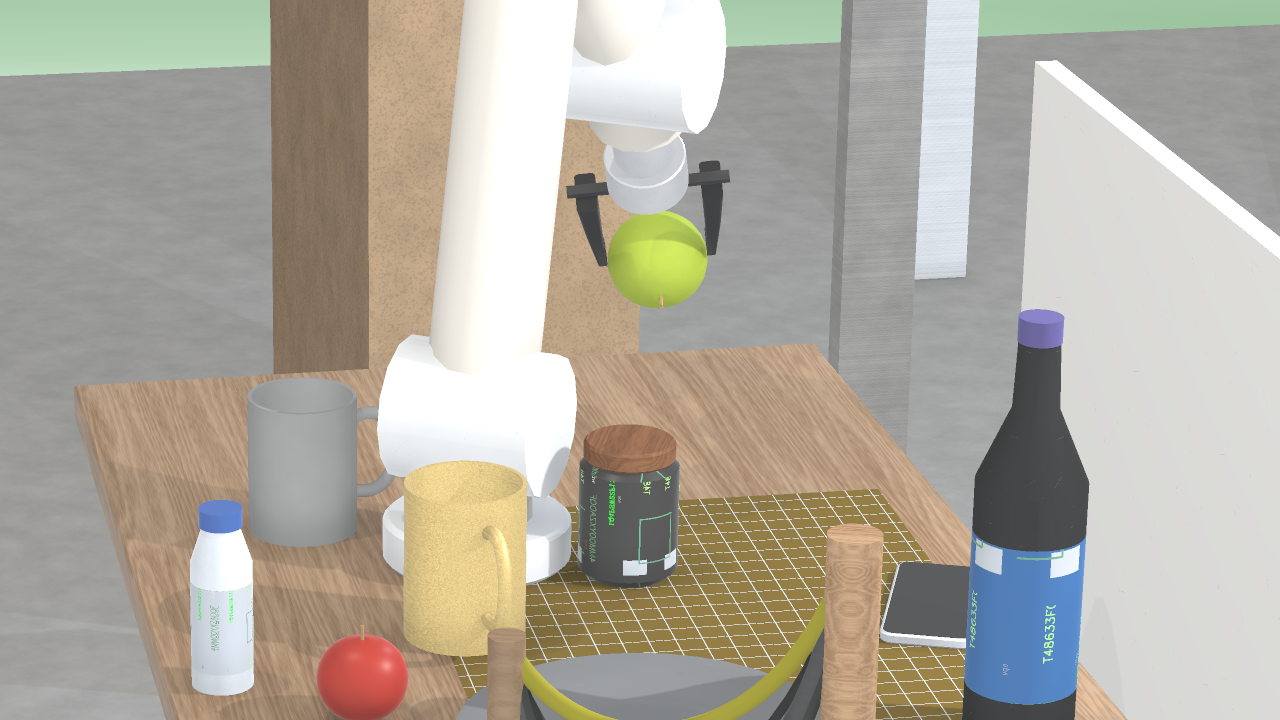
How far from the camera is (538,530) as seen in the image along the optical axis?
2.981m

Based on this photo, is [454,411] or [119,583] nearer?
[454,411]

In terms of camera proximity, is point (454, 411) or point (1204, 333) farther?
point (1204, 333)

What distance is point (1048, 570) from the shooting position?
8.727ft

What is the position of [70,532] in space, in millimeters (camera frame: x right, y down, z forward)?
(-729, 221, 5149)

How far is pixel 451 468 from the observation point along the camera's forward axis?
288.7 centimetres

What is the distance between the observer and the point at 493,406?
292.6cm

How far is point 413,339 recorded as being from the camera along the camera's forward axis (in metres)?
2.985

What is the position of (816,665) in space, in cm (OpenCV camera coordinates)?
(9.3, 16.1, 211.8)

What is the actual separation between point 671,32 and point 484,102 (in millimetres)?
191

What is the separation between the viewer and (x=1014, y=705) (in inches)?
105.97

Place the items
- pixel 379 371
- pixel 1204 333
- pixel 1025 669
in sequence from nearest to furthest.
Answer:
1. pixel 1025 669
2. pixel 1204 333
3. pixel 379 371

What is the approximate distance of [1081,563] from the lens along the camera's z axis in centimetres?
268.0

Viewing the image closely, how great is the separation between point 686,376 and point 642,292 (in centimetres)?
12.1

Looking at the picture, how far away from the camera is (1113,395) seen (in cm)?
333.2

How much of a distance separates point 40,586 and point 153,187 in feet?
5.572

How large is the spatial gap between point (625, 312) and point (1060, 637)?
6.814 feet
